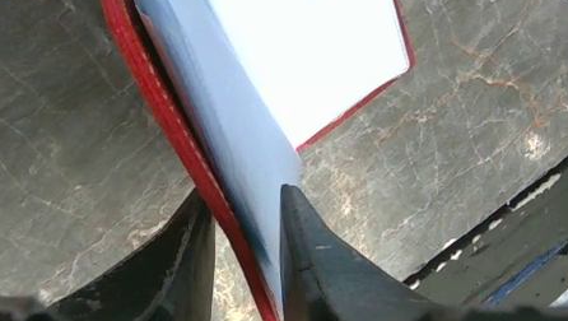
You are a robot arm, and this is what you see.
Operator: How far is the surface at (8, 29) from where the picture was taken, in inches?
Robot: 5.6 inches
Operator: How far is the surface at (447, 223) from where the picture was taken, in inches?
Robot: 11.8 inches
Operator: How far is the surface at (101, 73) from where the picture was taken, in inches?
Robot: 6.3 inches
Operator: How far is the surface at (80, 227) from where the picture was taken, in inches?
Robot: 7.0 inches
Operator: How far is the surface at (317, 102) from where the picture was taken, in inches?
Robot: 7.9 inches
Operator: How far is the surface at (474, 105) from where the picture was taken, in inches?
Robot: 10.8 inches
